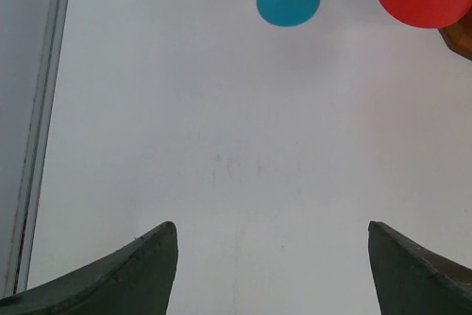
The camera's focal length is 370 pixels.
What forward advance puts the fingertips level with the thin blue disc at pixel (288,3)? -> Approx. 35.6 cm.
